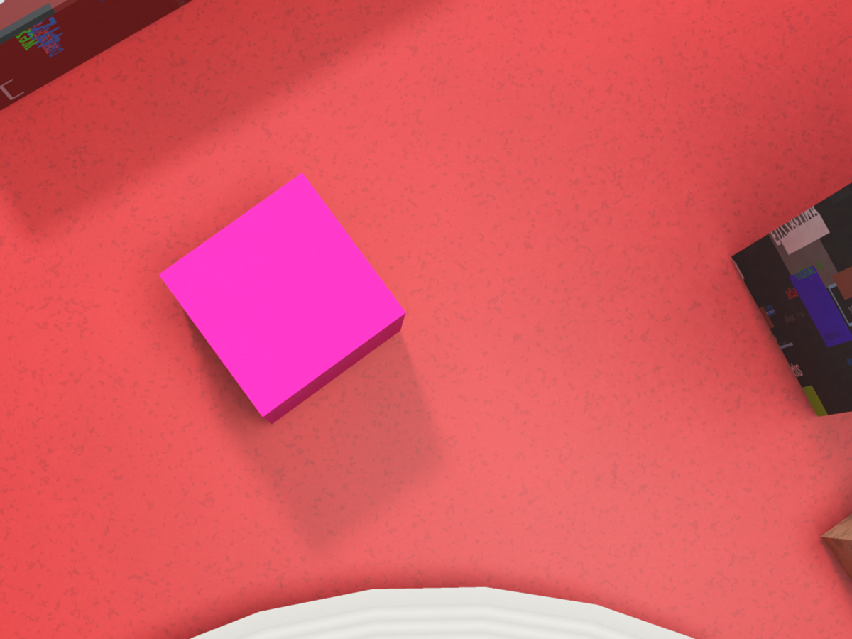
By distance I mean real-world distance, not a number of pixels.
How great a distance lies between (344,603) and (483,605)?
0.03 metres

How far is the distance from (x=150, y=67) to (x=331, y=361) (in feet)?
0.27

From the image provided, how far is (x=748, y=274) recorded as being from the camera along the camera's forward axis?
1.065ft

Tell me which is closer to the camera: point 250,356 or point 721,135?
point 250,356

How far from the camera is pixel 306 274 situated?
0.29m

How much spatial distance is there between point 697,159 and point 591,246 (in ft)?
0.10

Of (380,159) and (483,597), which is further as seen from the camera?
(380,159)

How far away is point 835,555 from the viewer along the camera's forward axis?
12.73 inches

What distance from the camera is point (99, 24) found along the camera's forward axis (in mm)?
313

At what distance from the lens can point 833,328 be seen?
29.2cm

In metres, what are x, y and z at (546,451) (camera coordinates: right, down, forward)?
(0.025, 0.028, 0.325)

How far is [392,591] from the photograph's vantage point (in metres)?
0.30

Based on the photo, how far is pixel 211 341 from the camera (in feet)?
0.95

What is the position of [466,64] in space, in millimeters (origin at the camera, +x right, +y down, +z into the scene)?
(9, -55, 333)

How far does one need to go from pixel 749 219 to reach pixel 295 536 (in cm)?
11.8

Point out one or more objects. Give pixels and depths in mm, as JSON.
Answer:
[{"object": "cube", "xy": [285, 298], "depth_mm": 292}]

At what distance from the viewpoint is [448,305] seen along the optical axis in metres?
0.33
